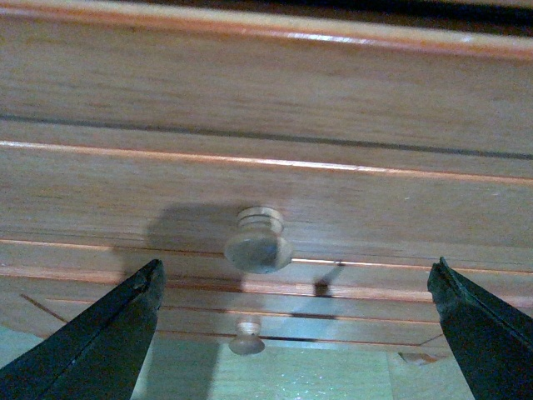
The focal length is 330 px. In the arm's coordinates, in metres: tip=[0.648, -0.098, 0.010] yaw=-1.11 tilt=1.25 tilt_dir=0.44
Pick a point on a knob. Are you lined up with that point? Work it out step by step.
Knob: pixel (258, 244)
Going straight down, the gripper lands at: (295, 274)
Error right in the image ≈ -0.012 m
Error up in the image ≈ 0.004 m
Image right, in the arm's axes = (cos(yaw), sin(yaw)) = (cos(-1.11), sin(-1.11)) = (0.445, -0.896)
Image up, in the arm's axes = (-sin(yaw), cos(yaw)) = (0.896, 0.445)
Move = error right × image right + error up × image up = -0.012 × (0.445, -0.896) + 0.004 × (0.896, 0.445) = (-0.002, 0.013) m
Goal = tip + move = (0.648, -0.098) + (-0.002, 0.013) = (0.646, -0.085) m
Distance to move = √((-0.002)² + 0.013²) = 0.013 m
Lined up (within 0.02 m)? 0.013 < 0.02, so yes
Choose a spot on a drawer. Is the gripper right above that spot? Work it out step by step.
Drawer: pixel (400, 192)
Going straight down, the gripper lands at: (295, 274)
Error right in the image ≈ 0.026 m
Error up in the image ≈ 0.012 m
Image right, in the arm's axes = (cos(yaw), sin(yaw)) = (cos(-1.11), sin(-1.11)) = (0.445, -0.896)
Image up, in the arm's axes = (-sin(yaw), cos(yaw)) = (0.896, 0.445)
Move = error right × image right + error up × image up = 0.026 × (0.445, -0.896) + 0.012 × (0.896, 0.445) = (0.022, -0.018) m
Goal = tip + move = (0.648, -0.098) + (0.022, -0.018) = (0.670, -0.116) m
Distance to move = √(0.022² + (-0.018)²) = 0.028 m
Lined up (within 0.02 m)? 0.028 ≥ 0.02, so no
